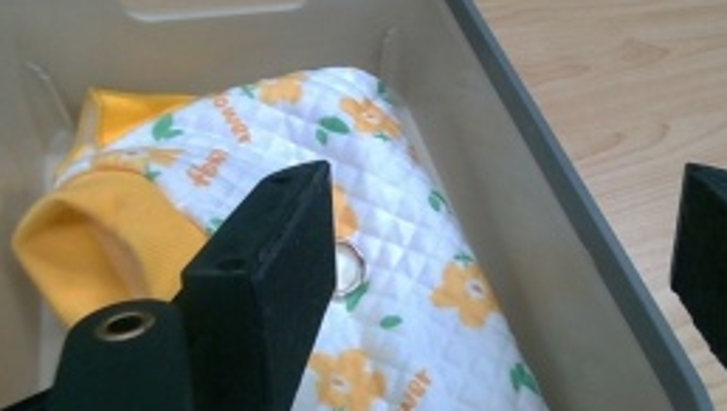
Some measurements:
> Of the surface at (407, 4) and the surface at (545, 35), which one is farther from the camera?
The surface at (545, 35)
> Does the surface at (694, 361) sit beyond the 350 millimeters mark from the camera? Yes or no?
No
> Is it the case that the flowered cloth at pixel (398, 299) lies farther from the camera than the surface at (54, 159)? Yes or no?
No
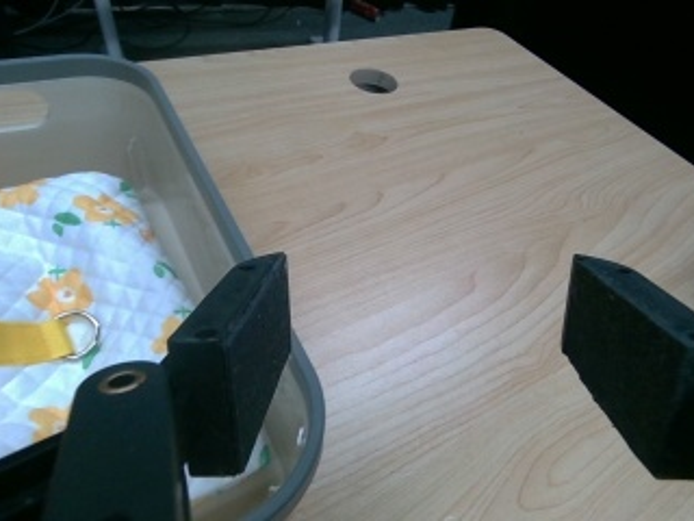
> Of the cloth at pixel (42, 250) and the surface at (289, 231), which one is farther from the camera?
The surface at (289, 231)
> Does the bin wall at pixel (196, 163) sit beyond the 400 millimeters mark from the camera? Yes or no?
No
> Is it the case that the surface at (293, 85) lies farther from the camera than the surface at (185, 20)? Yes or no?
No
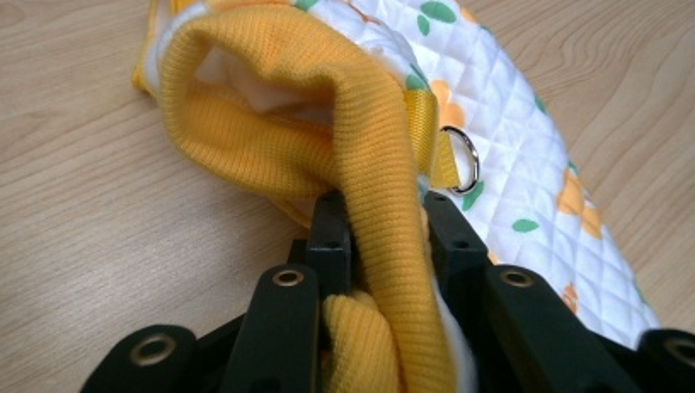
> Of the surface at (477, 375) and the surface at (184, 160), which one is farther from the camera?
The surface at (184, 160)
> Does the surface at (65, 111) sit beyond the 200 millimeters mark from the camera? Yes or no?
No
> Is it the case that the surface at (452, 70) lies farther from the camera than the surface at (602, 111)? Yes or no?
No
